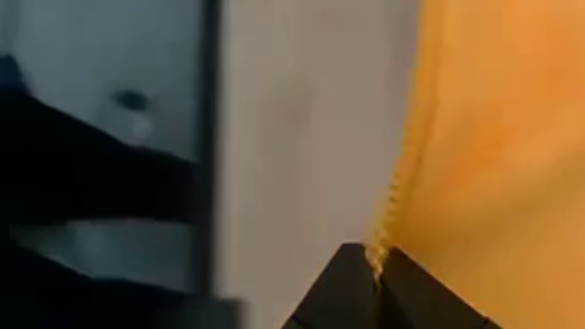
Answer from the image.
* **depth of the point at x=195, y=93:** 34.2cm
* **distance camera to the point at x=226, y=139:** 32.1cm
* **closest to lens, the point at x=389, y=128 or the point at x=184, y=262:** the point at x=389, y=128
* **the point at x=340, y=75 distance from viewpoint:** 28.6cm
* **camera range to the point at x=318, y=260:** 27.3cm
